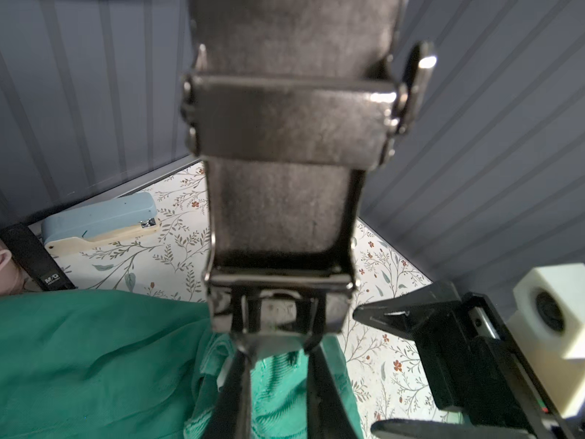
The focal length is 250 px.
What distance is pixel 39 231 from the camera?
344 mm

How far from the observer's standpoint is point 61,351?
26.9cm

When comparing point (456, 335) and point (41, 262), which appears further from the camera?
point (41, 262)

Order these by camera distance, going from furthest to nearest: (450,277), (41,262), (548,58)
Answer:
(450,277), (548,58), (41,262)

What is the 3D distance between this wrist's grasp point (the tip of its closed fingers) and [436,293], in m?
0.16

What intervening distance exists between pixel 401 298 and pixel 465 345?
0.05 metres

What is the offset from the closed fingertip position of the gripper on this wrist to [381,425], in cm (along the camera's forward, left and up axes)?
(6.5, -6.2, -7.1)

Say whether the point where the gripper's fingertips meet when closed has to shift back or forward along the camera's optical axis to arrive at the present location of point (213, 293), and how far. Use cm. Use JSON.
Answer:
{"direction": "back", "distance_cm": 3.1}

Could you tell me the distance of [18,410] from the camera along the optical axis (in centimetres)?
23.9

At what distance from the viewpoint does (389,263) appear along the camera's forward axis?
2.060ft

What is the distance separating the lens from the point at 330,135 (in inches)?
2.00

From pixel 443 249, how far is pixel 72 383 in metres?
0.76

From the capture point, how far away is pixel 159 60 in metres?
0.37

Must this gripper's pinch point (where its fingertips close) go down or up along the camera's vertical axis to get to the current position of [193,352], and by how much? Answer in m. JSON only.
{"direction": "down", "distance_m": 0.110}

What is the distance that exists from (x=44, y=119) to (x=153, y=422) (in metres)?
0.38

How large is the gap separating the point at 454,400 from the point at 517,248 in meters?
0.55

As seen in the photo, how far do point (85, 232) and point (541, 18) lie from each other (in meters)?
0.76

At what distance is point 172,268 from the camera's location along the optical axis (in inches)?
15.71

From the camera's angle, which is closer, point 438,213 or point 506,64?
point 506,64

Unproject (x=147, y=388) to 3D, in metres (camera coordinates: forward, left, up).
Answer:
(0.282, 0.173, -0.188)

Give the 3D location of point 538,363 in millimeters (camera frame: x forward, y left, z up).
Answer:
(161, -150, -82)

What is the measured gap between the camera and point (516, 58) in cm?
44.4

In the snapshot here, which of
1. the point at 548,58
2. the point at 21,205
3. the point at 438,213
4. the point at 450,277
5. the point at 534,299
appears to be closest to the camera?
the point at 534,299

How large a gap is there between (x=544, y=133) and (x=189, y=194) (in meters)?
0.67

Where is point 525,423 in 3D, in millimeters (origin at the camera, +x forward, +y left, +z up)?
(144, -128, -105)

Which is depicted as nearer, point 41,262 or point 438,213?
point 41,262

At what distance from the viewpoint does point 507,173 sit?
52.4cm
